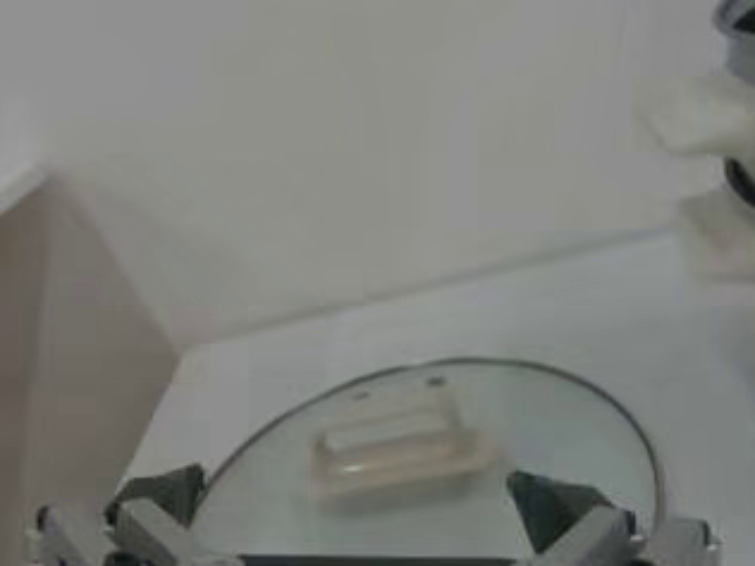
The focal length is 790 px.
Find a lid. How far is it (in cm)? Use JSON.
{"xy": [369, 476], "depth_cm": 43.9}
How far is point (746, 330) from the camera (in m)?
0.50
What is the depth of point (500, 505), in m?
0.43
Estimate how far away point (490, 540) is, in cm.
41.5
